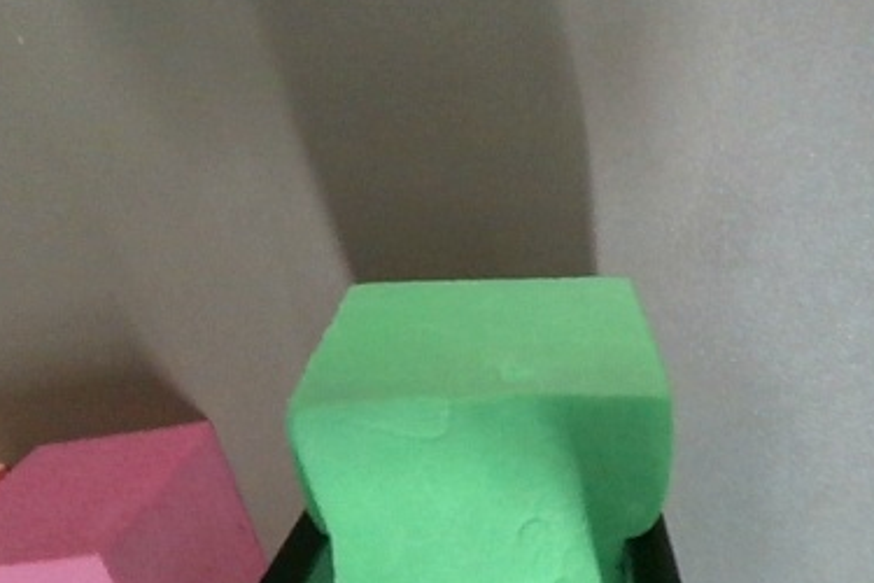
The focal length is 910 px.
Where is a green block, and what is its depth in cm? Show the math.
Pixel: (483, 430)
Opposite edges: (311, 511), (663, 497)
Apparent span = √((663 - 311)² + (511 - 497)²) = 352 px
True span ≈ 5.4 cm
Distance from the camera = focal length × true span / apparent span = 910 × 5.4 / 352 = 14.0 cm
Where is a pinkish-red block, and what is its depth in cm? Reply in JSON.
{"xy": [101, 532], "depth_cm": 22.1}
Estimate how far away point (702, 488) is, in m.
0.26
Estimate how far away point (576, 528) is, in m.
0.14
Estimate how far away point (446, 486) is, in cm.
13.7
